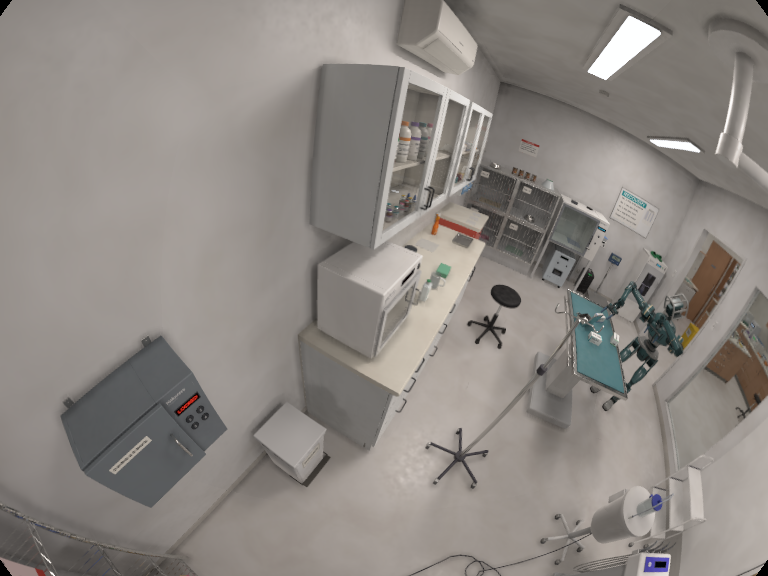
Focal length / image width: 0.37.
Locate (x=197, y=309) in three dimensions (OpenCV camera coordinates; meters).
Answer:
(-0.603, 0.069, 0.778)

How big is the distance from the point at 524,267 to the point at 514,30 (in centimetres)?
345.9

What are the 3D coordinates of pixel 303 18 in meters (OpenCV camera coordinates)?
(-0.252, -0.843, 0.575)

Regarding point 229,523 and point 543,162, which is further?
point 543,162

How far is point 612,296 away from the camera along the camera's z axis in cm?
394.6

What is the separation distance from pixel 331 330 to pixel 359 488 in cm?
110.9

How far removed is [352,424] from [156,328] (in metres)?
1.35

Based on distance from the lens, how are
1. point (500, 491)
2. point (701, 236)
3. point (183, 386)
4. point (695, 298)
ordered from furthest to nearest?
point (695, 298), point (701, 236), point (500, 491), point (183, 386)

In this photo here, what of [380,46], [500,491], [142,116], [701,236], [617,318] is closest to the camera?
[142,116]

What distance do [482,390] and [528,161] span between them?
3.54m

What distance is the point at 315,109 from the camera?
2.817 ft

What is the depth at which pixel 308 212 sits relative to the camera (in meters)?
1.11

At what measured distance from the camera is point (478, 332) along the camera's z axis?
115.17 inches

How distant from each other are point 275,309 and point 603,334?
98.50 inches

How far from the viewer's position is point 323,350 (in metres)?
1.37

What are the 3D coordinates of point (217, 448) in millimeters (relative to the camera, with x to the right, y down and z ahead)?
(-832, 802, 1088)

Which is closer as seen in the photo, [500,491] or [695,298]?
[500,491]

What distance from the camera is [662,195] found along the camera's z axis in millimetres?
2746

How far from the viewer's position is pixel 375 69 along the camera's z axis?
69.8 cm

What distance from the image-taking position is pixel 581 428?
201.4 cm

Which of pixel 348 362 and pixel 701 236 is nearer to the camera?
pixel 348 362

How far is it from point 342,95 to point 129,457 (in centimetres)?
124.6

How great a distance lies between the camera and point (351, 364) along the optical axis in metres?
1.33
